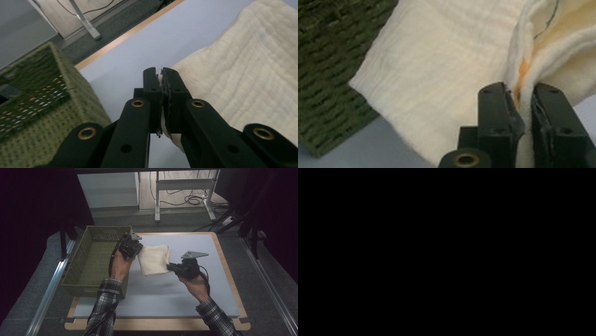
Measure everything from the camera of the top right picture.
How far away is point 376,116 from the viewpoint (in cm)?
32.2

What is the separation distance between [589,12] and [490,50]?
1.67 inches

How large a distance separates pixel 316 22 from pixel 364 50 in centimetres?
4.5

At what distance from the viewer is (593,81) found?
0.352 ft

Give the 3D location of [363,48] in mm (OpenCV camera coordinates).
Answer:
(-70, -30, 282)

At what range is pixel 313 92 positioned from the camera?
0.276m

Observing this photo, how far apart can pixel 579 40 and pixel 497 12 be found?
47 millimetres

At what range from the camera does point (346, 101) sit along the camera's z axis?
297 millimetres

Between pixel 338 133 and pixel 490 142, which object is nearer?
pixel 490 142

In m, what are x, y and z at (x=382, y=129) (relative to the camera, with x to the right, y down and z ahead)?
(-0.060, 0.043, 0.312)

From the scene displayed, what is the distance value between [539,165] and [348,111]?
0.249 metres

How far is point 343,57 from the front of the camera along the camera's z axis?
0.907 feet

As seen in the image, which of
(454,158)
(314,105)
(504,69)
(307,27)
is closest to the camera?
(454,158)

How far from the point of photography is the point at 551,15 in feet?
0.385

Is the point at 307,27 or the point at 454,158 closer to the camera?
the point at 454,158

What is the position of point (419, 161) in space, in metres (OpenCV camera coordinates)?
(-0.022, 0.066, 0.274)

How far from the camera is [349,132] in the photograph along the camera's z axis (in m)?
0.313

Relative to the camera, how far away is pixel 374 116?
32.1 centimetres

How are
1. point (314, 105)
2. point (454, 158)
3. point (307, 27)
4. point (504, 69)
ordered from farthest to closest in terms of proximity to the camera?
point (314, 105), point (307, 27), point (504, 69), point (454, 158)

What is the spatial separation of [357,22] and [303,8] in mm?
264

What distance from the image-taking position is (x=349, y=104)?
11.80 inches

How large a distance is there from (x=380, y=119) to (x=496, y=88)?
23.5cm

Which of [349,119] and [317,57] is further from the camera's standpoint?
[349,119]
